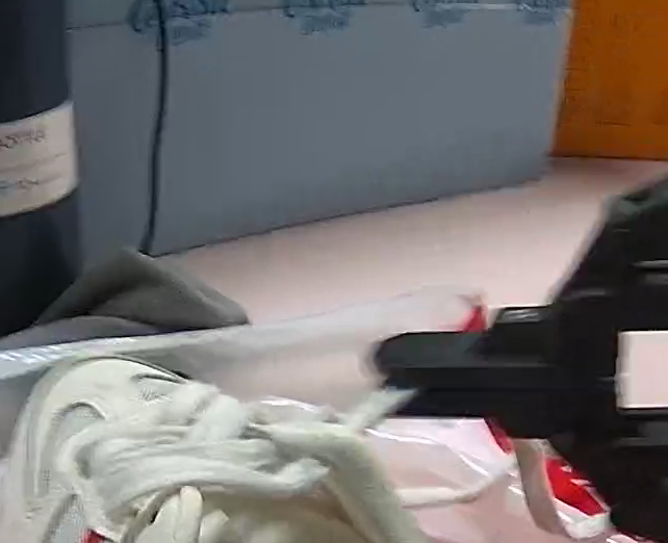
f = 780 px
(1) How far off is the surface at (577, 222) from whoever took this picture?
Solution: 533 millimeters
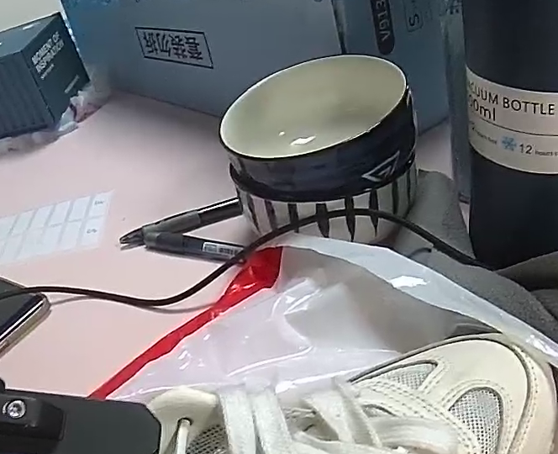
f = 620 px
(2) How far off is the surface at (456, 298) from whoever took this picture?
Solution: 261 millimeters
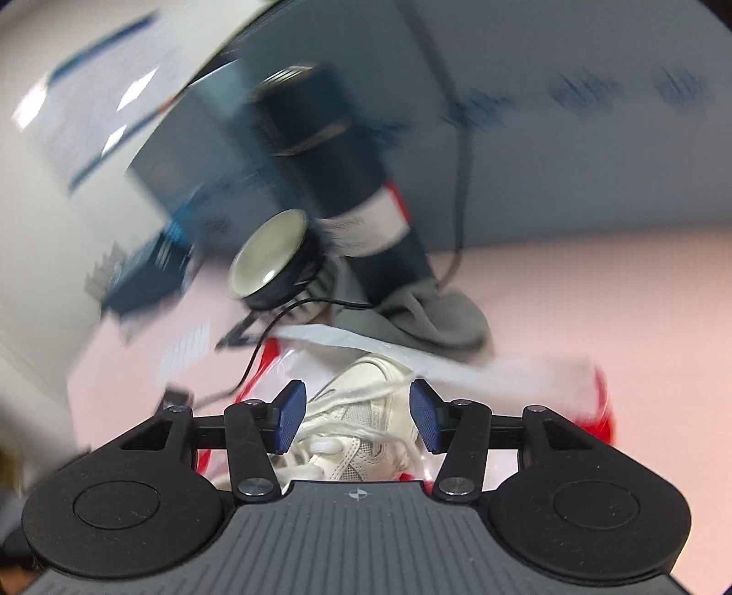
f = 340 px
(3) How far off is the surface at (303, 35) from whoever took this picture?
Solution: 203 millimeters
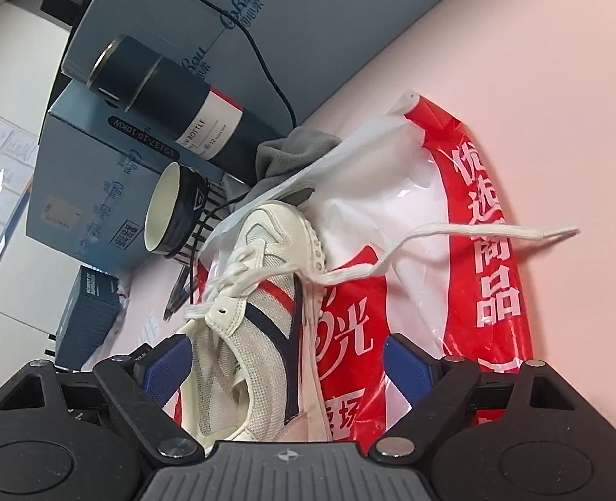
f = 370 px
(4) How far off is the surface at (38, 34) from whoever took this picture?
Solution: 2164 millimeters
